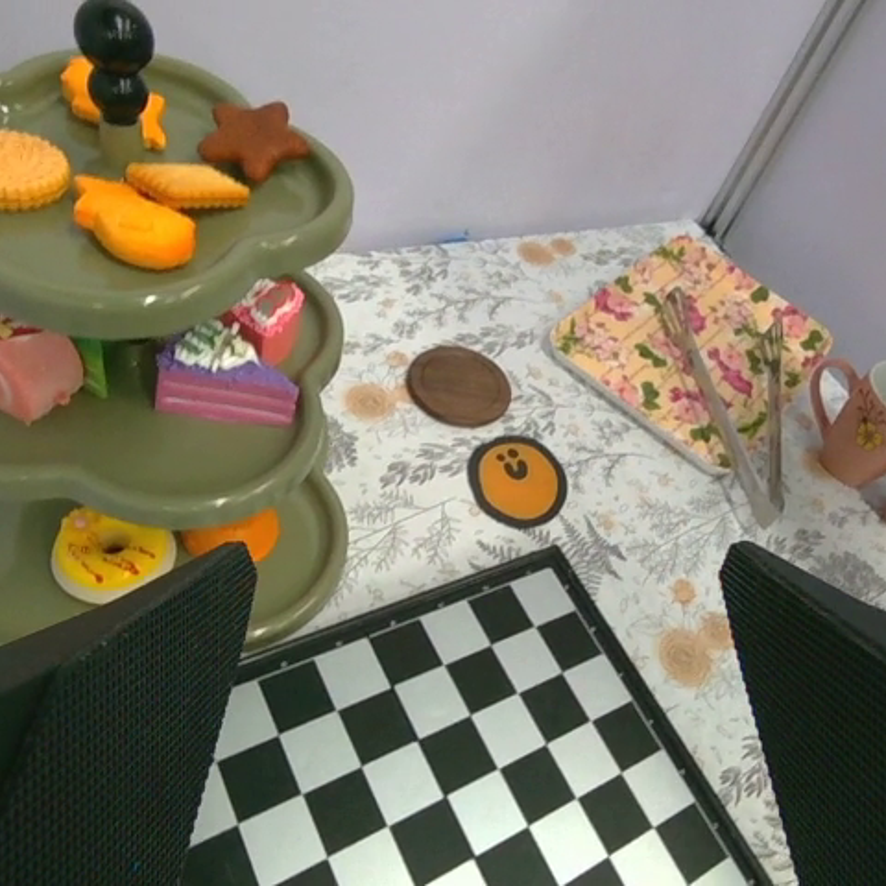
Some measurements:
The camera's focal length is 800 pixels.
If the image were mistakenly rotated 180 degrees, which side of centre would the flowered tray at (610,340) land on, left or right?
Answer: left
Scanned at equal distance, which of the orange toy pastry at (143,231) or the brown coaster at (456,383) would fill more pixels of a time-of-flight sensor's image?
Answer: the brown coaster
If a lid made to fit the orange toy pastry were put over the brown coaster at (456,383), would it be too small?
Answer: yes
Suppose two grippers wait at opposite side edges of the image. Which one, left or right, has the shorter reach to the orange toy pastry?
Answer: left
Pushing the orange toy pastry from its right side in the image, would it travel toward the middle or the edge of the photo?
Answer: the edge
